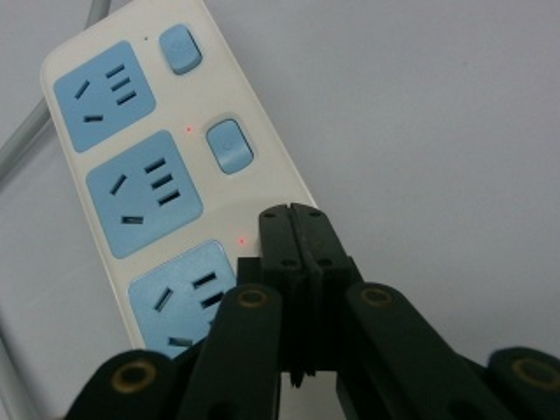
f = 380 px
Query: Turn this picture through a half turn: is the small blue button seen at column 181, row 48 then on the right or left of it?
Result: Right.
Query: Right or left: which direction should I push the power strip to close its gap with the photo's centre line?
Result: Right.
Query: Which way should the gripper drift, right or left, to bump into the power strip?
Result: Left.
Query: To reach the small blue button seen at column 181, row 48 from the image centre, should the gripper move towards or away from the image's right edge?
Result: Away from.
